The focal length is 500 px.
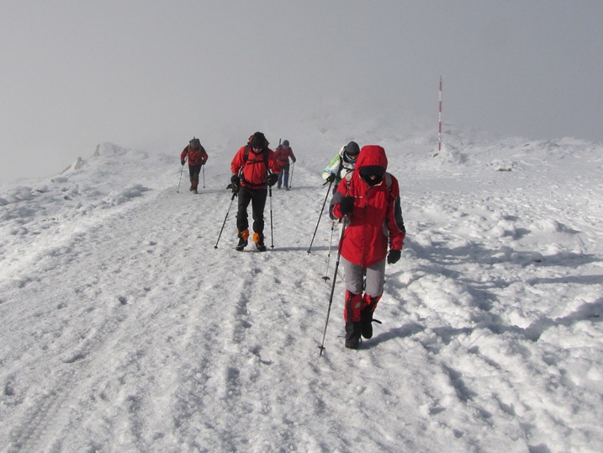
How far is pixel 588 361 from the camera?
495 cm

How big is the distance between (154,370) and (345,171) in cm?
630

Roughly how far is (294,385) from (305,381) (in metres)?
0.13

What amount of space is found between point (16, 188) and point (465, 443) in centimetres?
1828

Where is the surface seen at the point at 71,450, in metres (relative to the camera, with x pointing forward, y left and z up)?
(3.78, 1.72, -1.67)

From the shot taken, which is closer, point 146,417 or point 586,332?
point 146,417

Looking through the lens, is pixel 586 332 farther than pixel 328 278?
No

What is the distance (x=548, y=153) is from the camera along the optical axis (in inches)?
891

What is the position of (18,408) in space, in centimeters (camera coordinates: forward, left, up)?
(431, 244, -156)

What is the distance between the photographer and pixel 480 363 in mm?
5082

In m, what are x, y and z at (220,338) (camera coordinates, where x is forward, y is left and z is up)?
(5.76, 0.93, -1.27)

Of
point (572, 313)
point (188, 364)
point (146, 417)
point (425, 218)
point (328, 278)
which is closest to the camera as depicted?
point (146, 417)

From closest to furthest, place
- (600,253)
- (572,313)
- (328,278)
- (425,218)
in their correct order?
1. (572,313)
2. (328,278)
3. (600,253)
4. (425,218)

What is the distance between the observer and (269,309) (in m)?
6.72

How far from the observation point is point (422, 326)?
613 cm

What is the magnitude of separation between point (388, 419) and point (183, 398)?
5.84 feet

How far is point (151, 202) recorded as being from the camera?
15663 mm

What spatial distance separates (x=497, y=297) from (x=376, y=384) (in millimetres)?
3087

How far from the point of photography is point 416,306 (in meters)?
6.78

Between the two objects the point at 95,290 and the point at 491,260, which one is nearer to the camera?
the point at 95,290

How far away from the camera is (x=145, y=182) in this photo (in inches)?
846

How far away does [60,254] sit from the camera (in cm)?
922

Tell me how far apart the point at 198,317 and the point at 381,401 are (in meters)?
2.70
